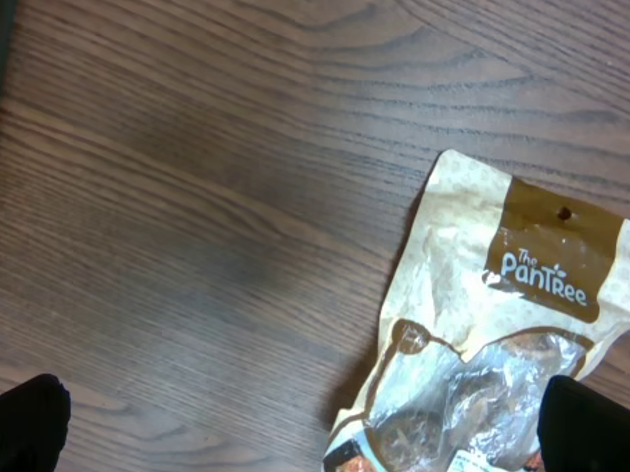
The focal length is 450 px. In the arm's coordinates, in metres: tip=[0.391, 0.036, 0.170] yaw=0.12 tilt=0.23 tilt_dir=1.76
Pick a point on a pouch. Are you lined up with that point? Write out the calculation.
Pouch: at (517, 353)
Where the gripper would land: (299, 233)
Offset right in the picture ≈ 0.125 m
Offset up in the picture ≈ -0.063 m
Picture right, in the arm's axes = (cos(yaw), sin(yaw)) = (cos(0.12), sin(0.12)) = (0.993, 0.120)
Picture up, in the arm's axes = (-sin(yaw), cos(yaw)) = (-0.120, 0.993)
Move = offset right · picture right + offset up · picture up = 0.125 · (0.993, 0.120) + (-0.063) · (-0.120, 0.993) = (0.132, -0.048) m
Goal = tip + move = (0.391, 0.036) + (0.132, -0.048) = (0.523, -0.012) m
Distance to move = √(0.132² + (-0.048)²) = 0.140 m
Lined up (within 0.02 m)? 0.140 ≥ 0.02, so no
